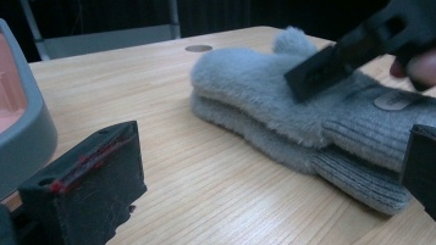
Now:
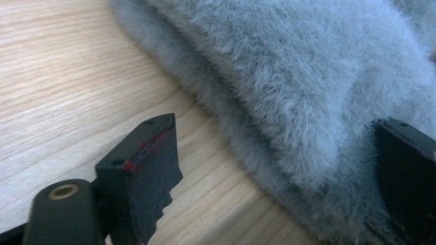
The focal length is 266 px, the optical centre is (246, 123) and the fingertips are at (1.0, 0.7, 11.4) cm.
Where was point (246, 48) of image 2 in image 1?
[246, 92]
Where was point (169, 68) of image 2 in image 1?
[218, 121]
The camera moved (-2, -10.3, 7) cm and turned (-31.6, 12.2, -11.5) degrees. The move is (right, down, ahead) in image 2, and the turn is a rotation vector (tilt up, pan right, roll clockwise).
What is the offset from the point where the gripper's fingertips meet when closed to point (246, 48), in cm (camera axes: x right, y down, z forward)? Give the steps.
In image 1: (246, 92)
Lens distortion: small
With the camera's turn undone = (246, 92) rotated by (31.6, -12.2, 11.5) degrees = (206, -95)
Disparity in y = -95 - 48 = -143 px
Pixels from centre = -95 - 123 = -218 px
Depth = (focal length · move down - pixels from centre · move ahead) / disparity = (266 · (-10.3) - (-218) · 7) / (-143) = (-2739.8 - (-1526)) / (-143) = -1213.8 / (-143) = 8.5 cm
Right of the camera = (x - centre x) · depth / focal length = (246 - 246) · 8.5 / 266 = 0.0 cm
Down from the camera = (y - centre y) · depth / focal length = (48 - 123) · 8.5 / 266 = -2.4 cm
From the fingertips = (right, down, depth) - fingertips = (0.0, -2.4, 8.5) - (1.0, 0.7, 11.4) = (-1.0, -3.1, -2.9) cm
Between the fingers? no
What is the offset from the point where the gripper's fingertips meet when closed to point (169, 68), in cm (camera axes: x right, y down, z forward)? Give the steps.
In image 1: (218, 121)
Lens distortion: small
With the camera's turn undone = (218, 121) rotated by (31.6, -12.2, 11.5) degrees = (165, -62)
Disparity in y = -62 - 68 = -130 px
Pixels from centre = -62 - 123 = -185 px
Depth = (focal length · move down - pixels from centre · move ahead) / disparity = (266 · (-10.3) - (-185) · 7) / (-130) = (-2739.8 - (-1295)) / (-130) = -1444.8 / (-130) = 11.1 cm
Right of the camera = (x - centre x) · depth / focal length = (169 - 246) · 11.1 / 266 = -3.2 cm
Down from the camera = (y - centre y) · depth / focal length = (68 - 123) · 11.1 / 266 = -2.3 cm
From the fingertips = (right, down, depth) - fingertips = (-3.2, -2.3, 11.1) - (1.0, 0.7, 11.4) = (-4.2, -3.0, -0.3) cm
Between the fingers? no
